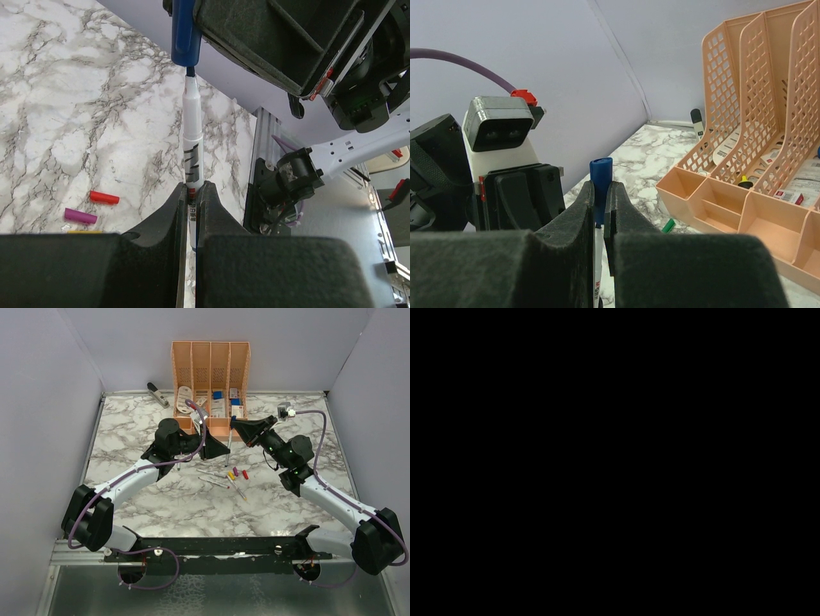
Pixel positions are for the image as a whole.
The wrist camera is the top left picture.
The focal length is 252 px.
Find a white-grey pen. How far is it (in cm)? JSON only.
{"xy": [192, 135], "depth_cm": 11.5}
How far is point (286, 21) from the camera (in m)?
0.110
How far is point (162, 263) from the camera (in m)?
0.048
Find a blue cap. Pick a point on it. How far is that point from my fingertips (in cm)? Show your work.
Where the fingertips would meet: at (195, 188), depth ~ 14.9 cm
Blue cap: at (186, 32), depth ~ 8.6 cm
Ahead = object depth - fingertip depth = 8.6 - 14.9 = -6.3 cm
Right of the fingertips ~ 0.0 cm
Down from the fingertips ~ -6.1 cm
Total distance = sqrt(ahead**2 + right**2 + down**2) = sqrt((-6.3)**2 + 0.0**2 + (-6.1)**2) = 8.8 cm
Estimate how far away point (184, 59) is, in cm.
9.4
